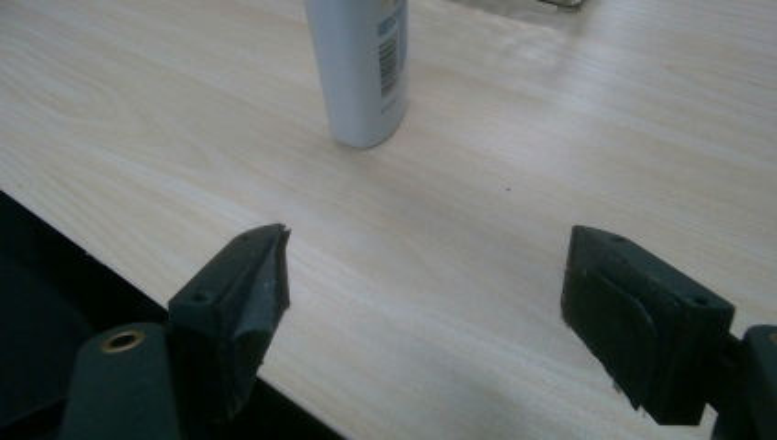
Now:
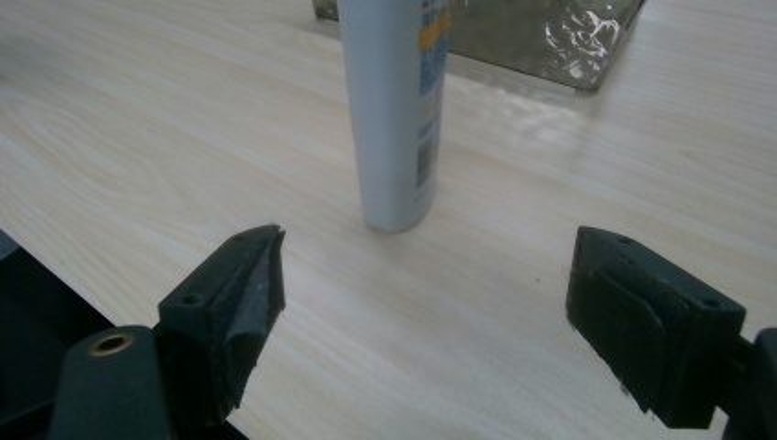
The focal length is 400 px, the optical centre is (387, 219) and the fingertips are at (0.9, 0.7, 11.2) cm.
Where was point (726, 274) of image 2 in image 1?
[699, 179]
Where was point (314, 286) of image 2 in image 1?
[281, 203]
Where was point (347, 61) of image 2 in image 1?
out of view
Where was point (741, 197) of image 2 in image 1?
[720, 106]
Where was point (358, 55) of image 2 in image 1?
out of view
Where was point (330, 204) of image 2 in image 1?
[297, 124]
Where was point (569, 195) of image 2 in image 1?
[546, 110]
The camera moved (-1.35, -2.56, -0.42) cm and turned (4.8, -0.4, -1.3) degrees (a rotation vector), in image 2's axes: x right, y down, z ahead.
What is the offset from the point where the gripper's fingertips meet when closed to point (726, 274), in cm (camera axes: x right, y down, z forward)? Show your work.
Same point in image 1: (699, 179)
Lens distortion: small
Corrected for the turn = (699, 179) rotated by (-4.8, 0.4, 1.3) degrees = (703, 220)
Disparity in y = 220 - 274 = -54 px
Pixels from centre = 220 - 219 = 1 px
Depth = (focal length * move down - pixels from centre * move ahead) / disparity = (400 * (-2.56) - 1 * (-0.42)) / (-54) = (-1024 - (-0.42)) / (-54) = -1023.58 / (-54) = 19.0 cm
Right of the camera ≈ 16.3 cm
Down from the camera ≈ 2.6 cm
From the fingertips = (right, down, depth) - fingertips = (16.3, 2.6, 19.0) - (0.9, 0.7, 11.2) = (15.4, 1.9, 7.8) cm
Between the fingers? no
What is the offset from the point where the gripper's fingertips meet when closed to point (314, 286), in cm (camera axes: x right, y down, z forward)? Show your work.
Same point in image 1: (281, 203)
Lens distortion: small
Corrected for the turn = (281, 203) rotated by (-4.8, 0.4, 1.3) degrees = (284, 234)
Disparity in y = 234 - 286 = -52 px
Pixels from centre = 234 - 219 = 15 px
Depth = (focal length * move down - pixels from centre * move ahead) / disparity = (400 * (-2.56) - 15 * (-0.42)) / (-52) = (-1024 - (-6.3)) / (-52) = -1017.7 / (-52) = 19.6 cm
Right of the camera = (x - centre x) * depth / focal length = (314 - 387) * 19.6 / 400 = -3.6 cm
Down from the camera = (y - centre y) * depth / focal length = (286 - 219) * 19.6 / 400 = 3.3 cm
From the fingertips = (right, down, depth) - fingertips = (-3.6, 3.3, 19.6) - (0.9, 0.7, 11.2) = (-4.5, 2.6, 8.4) cm
Between the fingers? no
